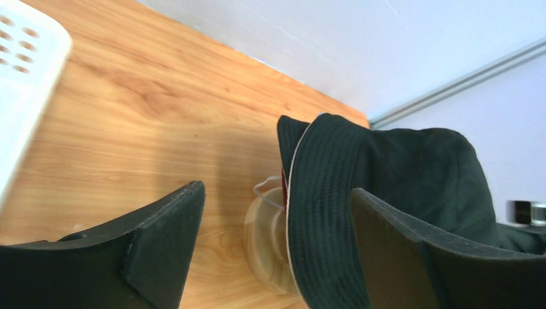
How distant is the white basket seen at (35, 38) from the gripper fingertips, in cm? 21.7 cm
